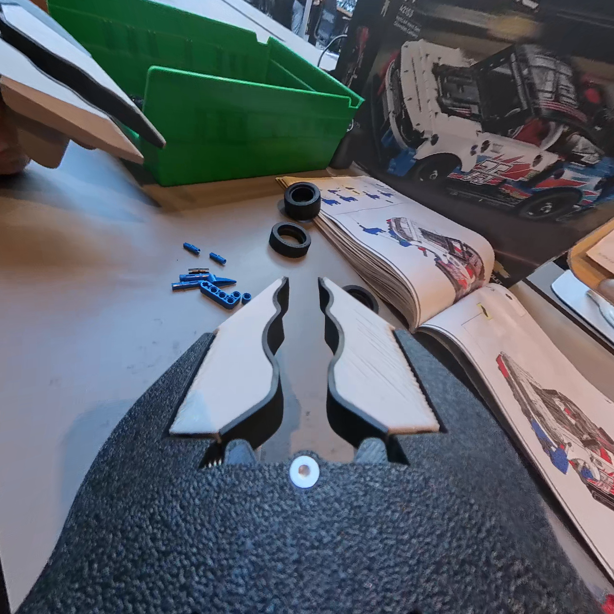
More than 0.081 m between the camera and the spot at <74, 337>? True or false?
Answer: True.
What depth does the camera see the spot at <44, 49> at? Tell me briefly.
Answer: That's 0.16 m.
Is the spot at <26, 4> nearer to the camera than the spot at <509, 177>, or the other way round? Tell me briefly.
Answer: The spot at <26, 4> is closer.
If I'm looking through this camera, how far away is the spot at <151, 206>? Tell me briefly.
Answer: It's 0.25 m away.
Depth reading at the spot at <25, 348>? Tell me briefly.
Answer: It's roughly 0.15 m from the lens.
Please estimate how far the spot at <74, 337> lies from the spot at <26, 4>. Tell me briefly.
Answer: ~0.21 m
